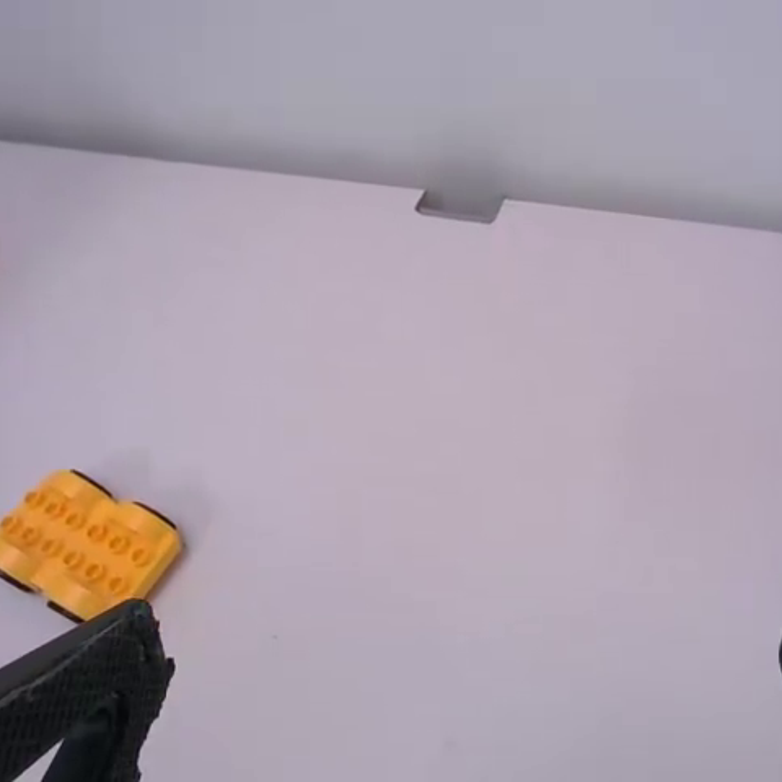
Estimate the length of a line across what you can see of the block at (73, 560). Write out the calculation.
True span ≈ 5.8 cm
Edge pixels: (49, 603), (111, 496)
Span in the image = √((111 − 49)² + (603 − 496)²) = 124 px
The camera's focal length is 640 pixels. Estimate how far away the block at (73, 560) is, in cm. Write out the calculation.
Depth = focal length × true span ÷ span in the image = 640 × 5.8 ÷ 124 = 29.9 cm
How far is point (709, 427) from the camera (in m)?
0.35
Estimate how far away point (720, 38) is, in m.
0.38
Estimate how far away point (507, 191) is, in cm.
51.4
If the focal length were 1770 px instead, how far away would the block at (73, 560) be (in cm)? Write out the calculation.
Depth = focal length × true span ÷ span in the image = 1770 × 5.8 ÷ 124 = 82.8 cm
